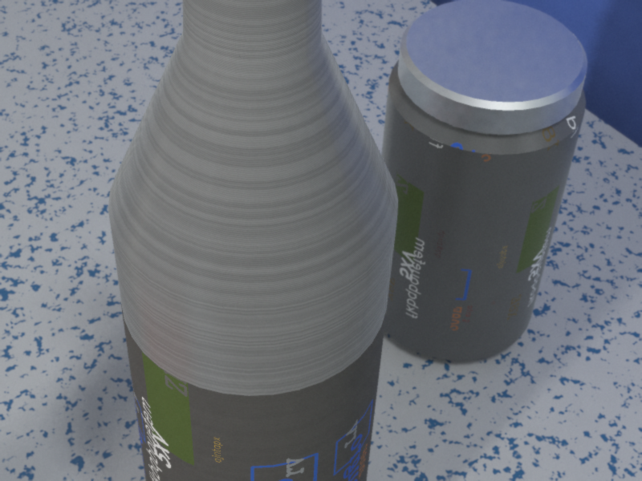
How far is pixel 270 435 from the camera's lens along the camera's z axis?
302mm

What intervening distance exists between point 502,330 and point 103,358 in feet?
0.575

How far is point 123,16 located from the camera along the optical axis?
26.48 inches

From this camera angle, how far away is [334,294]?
27.0 centimetres

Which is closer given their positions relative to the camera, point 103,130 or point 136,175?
point 136,175

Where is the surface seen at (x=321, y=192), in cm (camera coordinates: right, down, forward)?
(0.0, -1.1, 25.8)

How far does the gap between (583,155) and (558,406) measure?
0.567 ft

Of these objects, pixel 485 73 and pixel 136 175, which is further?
pixel 485 73

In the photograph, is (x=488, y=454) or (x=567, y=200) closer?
(x=488, y=454)

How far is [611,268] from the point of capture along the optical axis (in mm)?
535

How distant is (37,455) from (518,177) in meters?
0.223

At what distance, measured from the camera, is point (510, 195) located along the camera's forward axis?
0.415m

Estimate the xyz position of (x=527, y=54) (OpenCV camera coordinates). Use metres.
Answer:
(0.077, -0.069, 0.410)

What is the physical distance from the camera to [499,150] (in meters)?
0.399

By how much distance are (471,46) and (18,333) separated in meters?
0.238

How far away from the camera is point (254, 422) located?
0.297 m

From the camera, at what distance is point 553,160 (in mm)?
412
